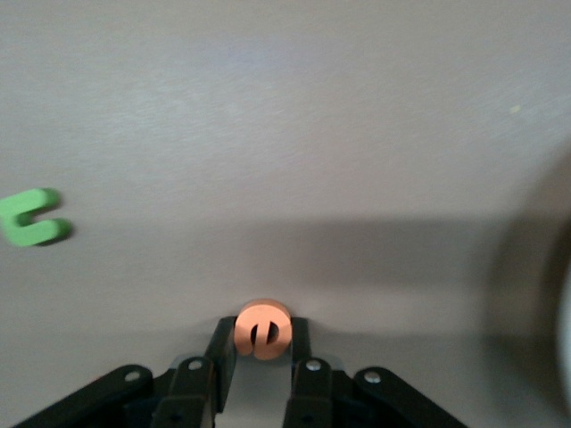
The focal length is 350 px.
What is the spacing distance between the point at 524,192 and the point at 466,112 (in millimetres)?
42

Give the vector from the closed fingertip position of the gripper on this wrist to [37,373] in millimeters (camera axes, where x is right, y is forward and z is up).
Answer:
(-110, 2, -17)

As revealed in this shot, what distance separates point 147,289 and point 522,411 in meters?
0.178

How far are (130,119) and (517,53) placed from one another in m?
0.167

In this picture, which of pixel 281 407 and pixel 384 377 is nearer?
pixel 384 377

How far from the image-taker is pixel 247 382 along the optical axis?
16.1 cm

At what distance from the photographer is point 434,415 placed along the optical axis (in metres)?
0.094

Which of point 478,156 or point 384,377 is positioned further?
point 478,156

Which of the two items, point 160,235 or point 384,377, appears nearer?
point 384,377

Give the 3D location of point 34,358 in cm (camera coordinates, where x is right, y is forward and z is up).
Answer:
(-12.3, 16.5, -6.9)

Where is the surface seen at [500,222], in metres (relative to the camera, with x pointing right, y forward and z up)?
(0.092, 0.147, -0.003)

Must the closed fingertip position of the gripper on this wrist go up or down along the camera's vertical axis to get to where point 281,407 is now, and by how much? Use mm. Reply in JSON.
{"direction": "down", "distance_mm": 30}

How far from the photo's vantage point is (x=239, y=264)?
0.156 m

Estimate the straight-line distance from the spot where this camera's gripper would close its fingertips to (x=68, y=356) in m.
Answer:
0.095

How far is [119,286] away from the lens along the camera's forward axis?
0.524ft

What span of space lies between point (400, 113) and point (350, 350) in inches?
4.22

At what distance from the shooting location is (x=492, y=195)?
0.147 meters

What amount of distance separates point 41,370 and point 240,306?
0.104 metres

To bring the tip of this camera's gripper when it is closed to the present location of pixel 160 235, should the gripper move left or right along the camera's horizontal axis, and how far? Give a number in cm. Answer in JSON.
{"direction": "left", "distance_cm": 4.7}

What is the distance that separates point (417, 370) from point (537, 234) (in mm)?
79

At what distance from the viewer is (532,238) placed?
0.147 metres

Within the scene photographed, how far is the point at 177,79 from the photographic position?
150mm

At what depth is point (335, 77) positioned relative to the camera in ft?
0.480

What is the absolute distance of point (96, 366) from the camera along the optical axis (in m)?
0.164

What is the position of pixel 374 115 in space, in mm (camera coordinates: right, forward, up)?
(37, 147, 43)
